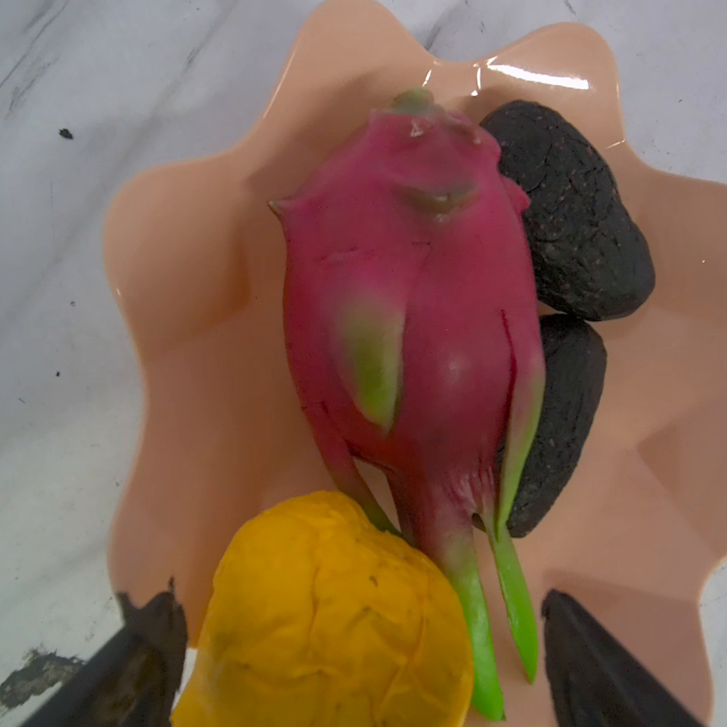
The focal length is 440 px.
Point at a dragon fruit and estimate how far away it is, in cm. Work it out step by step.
Position in the image: (411, 324)
Edge pixels: (308, 421), (542, 394)
Span in the image = sqrt((542 - 308)^2 + (421 - 394)^2) = 236 px
True span: about 6.8 cm
Distance from the camera = focal length * true span / span in the image = 440 * 6.8 / 236 = 12.7 cm
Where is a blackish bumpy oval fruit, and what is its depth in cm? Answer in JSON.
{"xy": [590, 250], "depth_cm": 15.8}
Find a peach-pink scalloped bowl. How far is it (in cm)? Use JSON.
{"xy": [695, 477], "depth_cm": 18.9}
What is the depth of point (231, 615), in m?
0.100
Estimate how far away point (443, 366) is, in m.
0.116
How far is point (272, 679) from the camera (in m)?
0.092
